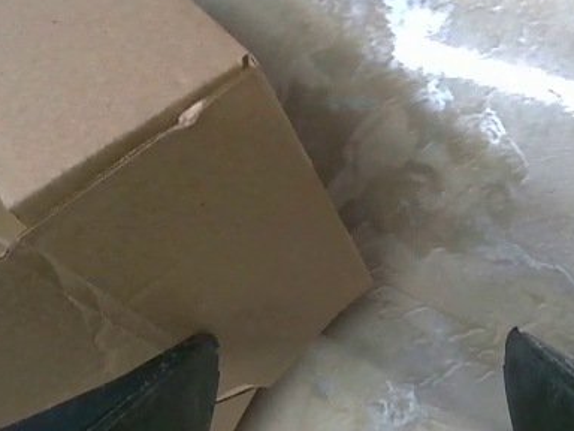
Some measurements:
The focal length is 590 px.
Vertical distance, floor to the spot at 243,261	73 mm
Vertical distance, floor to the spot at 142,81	105 mm
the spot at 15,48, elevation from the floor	112 mm
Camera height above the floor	174 mm
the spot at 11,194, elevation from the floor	124 mm
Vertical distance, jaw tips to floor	51 mm
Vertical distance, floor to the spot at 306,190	66 mm
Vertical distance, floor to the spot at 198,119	101 mm
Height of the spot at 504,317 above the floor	0 mm
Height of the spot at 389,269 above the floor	0 mm
